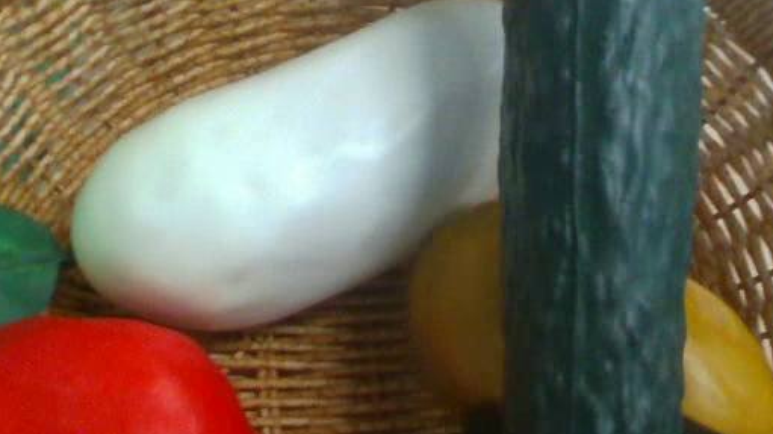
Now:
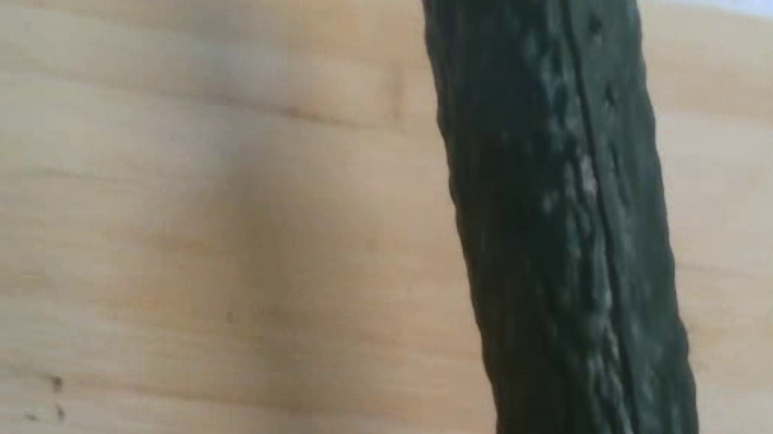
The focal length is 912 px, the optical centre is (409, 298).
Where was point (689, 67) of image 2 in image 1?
out of view
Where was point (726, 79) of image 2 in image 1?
out of view
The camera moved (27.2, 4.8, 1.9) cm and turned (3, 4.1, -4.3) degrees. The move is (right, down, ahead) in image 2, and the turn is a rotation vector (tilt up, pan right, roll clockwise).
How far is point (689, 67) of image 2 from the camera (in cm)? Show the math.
Match in image 1: out of view, so can't triangulate
Depth: about 28.9 cm
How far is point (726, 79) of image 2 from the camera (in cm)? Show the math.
Match in image 1: out of view, so can't triangulate
Depth: about 29.0 cm
